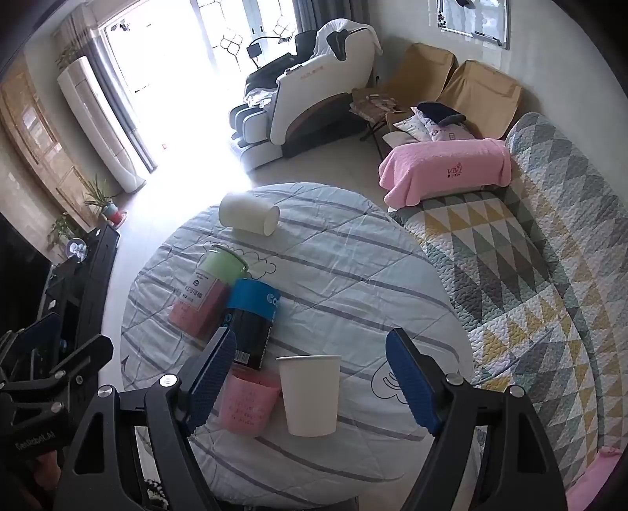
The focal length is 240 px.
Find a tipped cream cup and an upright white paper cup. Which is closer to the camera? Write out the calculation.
Tipped cream cup: pixel (250, 214), depth ≈ 37.7 cm
Upright white paper cup: pixel (309, 395), depth ≈ 22.3 cm
Depths: 22.3 < 37.7
Answer: upright white paper cup
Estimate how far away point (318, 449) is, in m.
0.23
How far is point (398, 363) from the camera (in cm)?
10.0
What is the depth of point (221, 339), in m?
0.10
